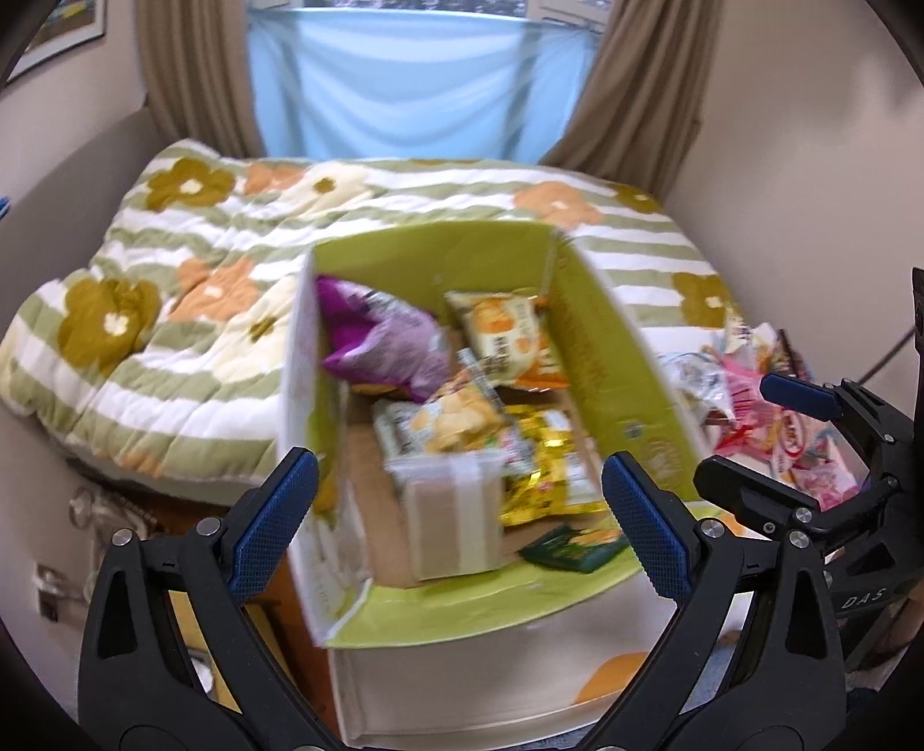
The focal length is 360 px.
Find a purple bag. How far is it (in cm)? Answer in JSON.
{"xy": [386, 342], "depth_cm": 24.5}
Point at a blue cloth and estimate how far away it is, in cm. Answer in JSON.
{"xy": [345, 82], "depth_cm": 95.5}
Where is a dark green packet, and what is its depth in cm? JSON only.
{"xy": [566, 549], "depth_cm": 20.6}
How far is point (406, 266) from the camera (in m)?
0.311
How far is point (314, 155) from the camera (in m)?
1.168
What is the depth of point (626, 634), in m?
0.197
